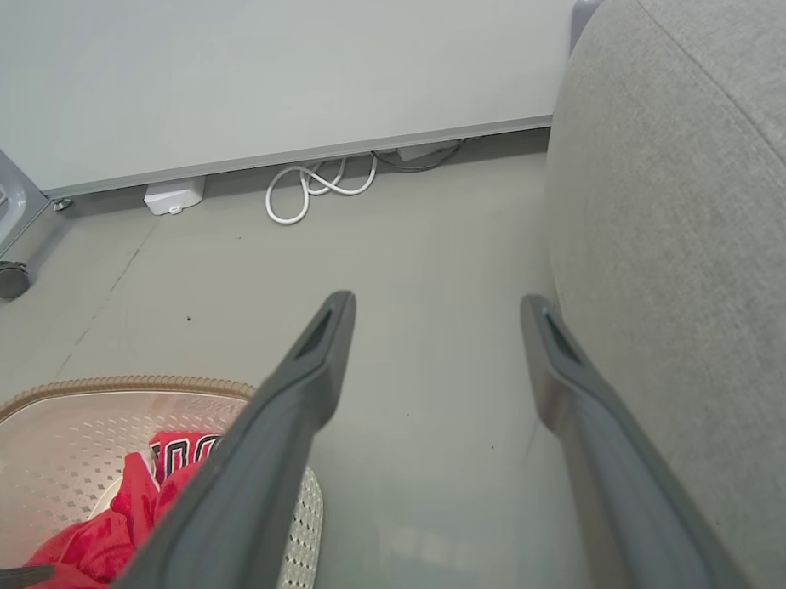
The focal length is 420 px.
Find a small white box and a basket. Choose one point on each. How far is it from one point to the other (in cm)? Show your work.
Small white box: at (173, 196), depth ≈ 74.4 cm
Basket: at (111, 382), depth ≈ 33.1 cm
Offset in the image plane ≈ 32.3 cm
Depth offset = 74.4 − 33.1 = 41.3 cm
Total distance = √(offset in the image plane² + depth offset²) = √(32.3² + 41.3²) = 52.4 cm
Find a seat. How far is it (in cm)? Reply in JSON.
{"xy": [751, 235], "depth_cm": 13.6}
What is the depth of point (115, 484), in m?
0.42
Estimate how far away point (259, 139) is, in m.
0.67
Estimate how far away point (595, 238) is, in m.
0.25
